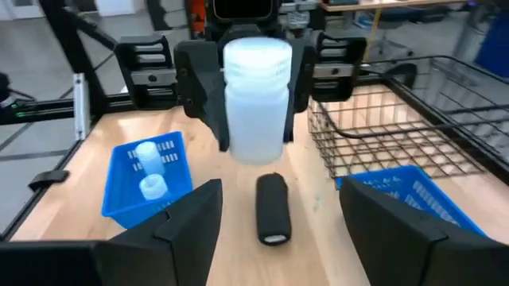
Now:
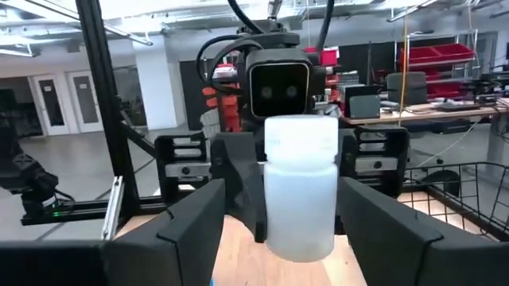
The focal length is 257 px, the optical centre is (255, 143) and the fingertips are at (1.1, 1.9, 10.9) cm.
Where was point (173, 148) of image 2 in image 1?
[136, 53]
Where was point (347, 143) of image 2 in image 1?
[306, 54]
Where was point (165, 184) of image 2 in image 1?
[134, 91]
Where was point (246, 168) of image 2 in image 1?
[210, 83]
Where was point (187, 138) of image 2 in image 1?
[149, 45]
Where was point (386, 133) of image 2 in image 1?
[346, 40]
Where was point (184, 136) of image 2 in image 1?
[145, 44]
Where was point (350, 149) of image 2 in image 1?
[309, 60]
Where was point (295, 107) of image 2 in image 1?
[260, 8]
